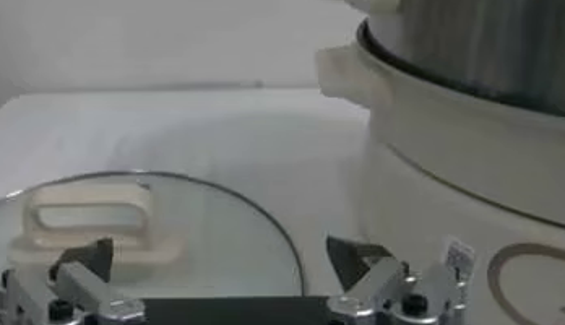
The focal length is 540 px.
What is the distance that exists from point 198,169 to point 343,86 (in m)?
0.20

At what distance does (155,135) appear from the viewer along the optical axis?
0.56 metres

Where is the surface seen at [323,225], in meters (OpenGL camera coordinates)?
(0.030, -0.048, -0.433)

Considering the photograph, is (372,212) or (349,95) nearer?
(349,95)

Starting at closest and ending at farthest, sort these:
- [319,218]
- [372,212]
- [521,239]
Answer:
[521,239], [372,212], [319,218]

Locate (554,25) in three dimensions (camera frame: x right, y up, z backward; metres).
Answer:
(0.113, 0.058, -0.241)

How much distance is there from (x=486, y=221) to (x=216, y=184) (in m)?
0.24

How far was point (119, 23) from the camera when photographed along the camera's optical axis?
0.64m

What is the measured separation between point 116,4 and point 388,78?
0.43 meters

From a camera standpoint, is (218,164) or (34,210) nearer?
(34,210)

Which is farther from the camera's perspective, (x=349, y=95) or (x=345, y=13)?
(x=345, y=13)

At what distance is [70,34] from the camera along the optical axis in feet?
2.10

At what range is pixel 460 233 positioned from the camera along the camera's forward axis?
0.31 metres

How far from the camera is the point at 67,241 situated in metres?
0.34

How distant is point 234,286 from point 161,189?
0.453 feet

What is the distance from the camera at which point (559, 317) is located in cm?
29.7

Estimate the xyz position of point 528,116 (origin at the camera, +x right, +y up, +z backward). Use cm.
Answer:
(10.9, 2.1, -25.9)

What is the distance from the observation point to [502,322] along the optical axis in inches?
12.45

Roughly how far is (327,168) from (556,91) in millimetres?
274

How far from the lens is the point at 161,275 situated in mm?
369

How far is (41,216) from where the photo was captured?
0.34 m

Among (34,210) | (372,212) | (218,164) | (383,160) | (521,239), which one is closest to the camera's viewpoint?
(521,239)

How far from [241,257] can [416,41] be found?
7.48 inches
